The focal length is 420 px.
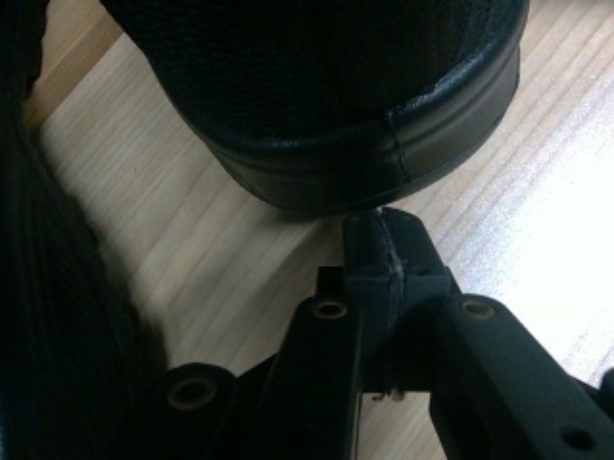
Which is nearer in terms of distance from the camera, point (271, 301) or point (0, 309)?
point (0, 309)

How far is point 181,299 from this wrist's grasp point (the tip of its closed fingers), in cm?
5.8

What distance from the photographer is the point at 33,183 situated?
0.379ft

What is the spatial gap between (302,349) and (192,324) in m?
0.067

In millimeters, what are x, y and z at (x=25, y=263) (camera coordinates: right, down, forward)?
(-68, 8, 105)

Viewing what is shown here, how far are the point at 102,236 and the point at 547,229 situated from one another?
12.7cm

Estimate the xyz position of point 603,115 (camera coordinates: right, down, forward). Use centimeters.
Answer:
(7.9, -3.0, 10.4)

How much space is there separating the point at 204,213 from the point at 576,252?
0.337ft

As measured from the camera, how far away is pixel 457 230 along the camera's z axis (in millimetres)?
109

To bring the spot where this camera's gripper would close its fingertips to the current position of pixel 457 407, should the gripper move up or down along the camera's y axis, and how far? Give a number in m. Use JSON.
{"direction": "down", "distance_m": 0.024}

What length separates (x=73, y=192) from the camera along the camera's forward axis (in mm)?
133

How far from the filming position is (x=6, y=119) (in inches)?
4.54

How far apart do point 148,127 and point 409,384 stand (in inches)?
4.11

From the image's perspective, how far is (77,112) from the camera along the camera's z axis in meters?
0.135

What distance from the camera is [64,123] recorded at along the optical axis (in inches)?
5.32

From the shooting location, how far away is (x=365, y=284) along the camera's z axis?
0.246ft

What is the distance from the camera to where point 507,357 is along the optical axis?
0.193 ft

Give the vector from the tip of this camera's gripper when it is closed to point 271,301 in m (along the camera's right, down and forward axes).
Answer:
(-0.029, 0.014, 0.007)

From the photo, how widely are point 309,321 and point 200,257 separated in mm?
61

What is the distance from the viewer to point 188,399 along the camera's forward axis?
2.35 inches

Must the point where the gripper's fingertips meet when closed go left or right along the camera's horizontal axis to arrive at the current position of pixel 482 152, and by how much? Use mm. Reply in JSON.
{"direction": "right", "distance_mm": 29}

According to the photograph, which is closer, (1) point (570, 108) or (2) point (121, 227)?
(1) point (570, 108)

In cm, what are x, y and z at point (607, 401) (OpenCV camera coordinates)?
(4.2, 2.4, 5.5)

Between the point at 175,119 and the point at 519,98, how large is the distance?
0.099 m
